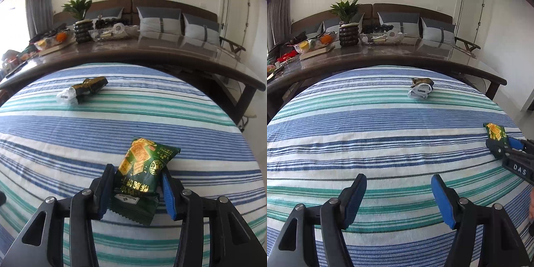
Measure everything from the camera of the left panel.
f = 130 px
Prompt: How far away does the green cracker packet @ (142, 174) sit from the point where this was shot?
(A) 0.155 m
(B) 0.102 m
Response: B

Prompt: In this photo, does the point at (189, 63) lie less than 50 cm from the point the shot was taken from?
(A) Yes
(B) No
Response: A

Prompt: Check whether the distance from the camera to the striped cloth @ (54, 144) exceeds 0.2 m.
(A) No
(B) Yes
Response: A

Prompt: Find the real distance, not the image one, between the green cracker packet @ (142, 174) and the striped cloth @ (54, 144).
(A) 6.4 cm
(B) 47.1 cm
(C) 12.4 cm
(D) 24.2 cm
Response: C

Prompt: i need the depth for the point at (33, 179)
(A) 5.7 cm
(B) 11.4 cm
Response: B

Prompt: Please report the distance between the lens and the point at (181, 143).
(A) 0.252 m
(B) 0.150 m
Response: B

